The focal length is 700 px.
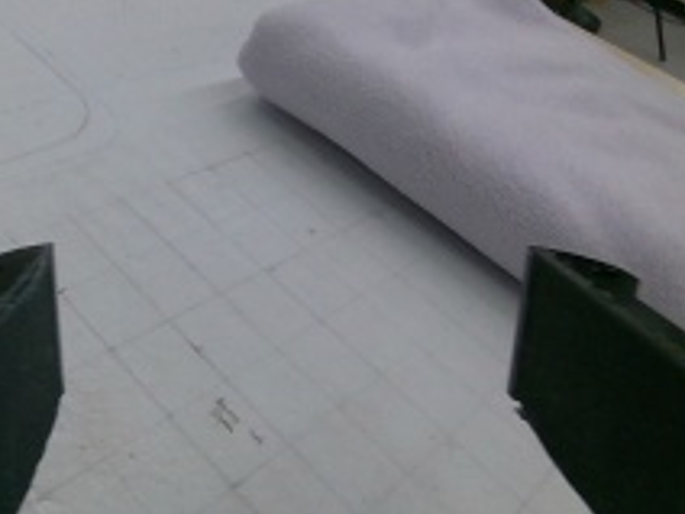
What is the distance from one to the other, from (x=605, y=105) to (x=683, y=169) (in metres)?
0.043

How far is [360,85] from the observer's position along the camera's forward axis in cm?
25.6

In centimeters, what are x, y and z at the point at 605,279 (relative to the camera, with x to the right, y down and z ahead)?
(3.3, 0.3, 9.7)

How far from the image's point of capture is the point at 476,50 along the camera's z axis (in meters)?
0.315

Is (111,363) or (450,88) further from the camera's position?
(450,88)

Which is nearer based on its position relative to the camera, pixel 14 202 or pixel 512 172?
pixel 14 202

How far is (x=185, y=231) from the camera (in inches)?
8.59

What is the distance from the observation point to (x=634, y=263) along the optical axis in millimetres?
229

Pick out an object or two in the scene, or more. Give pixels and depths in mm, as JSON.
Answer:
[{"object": "towel", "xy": [521, 140], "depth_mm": 254}]

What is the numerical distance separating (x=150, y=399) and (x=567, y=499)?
11.1 cm

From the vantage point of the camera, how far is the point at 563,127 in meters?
0.278

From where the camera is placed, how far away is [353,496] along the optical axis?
171 mm

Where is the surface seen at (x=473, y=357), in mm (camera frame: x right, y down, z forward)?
(38, 30, 222)

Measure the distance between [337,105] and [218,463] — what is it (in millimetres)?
144

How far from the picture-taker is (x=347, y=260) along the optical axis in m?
0.235

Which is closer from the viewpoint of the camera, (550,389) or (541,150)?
(550,389)

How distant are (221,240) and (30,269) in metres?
0.134

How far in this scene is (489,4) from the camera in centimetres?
35.8
